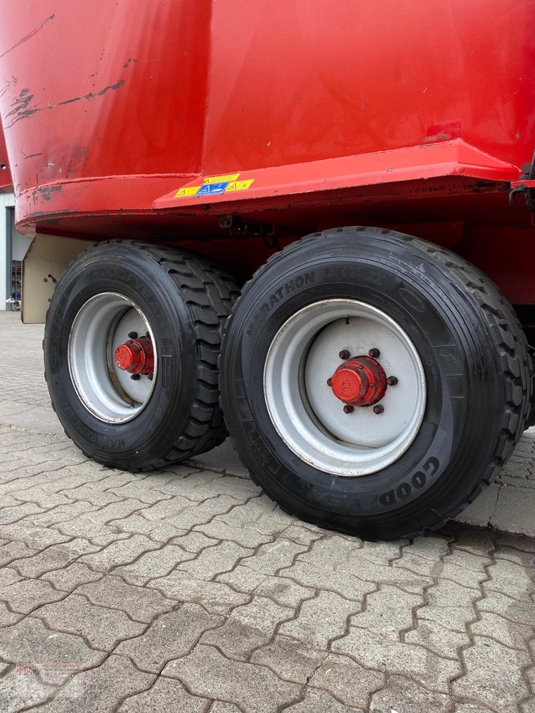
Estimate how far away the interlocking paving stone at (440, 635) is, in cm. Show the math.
Endpoints: (415, 623), (468, 642)
True span ~ 17.3 cm
Apparent span = sqrt((468 - 415)**2 + (642 - 623)**2) = 56 px
Focal length ~ 590 px
Depth = focal length * true span / apparent span = 590 * 17.3 / 56 = 182.3 cm
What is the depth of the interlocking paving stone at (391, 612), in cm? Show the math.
Endpoints: (365, 603), (413, 622)
True span ~ 16.6 cm
Apparent span = sqrt((413 - 365)**2 + (622 - 603)**2) = 52 px
Depth = focal length * true span / apparent span = 590 * 16.6 / 52 = 188.3 cm
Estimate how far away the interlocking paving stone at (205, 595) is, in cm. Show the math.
Endpoints: (151, 580), (244, 605)
True span ~ 32.8 cm
Apparent span = sqrt((244 - 151)**2 + (605 - 580)**2) = 96 px
Depth = focal length * true span / apparent span = 590 * 32.8 / 96 = 201.6 cm
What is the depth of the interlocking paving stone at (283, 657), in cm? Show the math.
Endpoints: (257, 649), (314, 672)
True span ~ 17.5 cm
Apparent span = sqrt((314 - 257)**2 + (672 - 649)**2) = 61 px
Depth = focal length * true span / apparent span = 590 * 17.5 / 61 = 169.3 cm
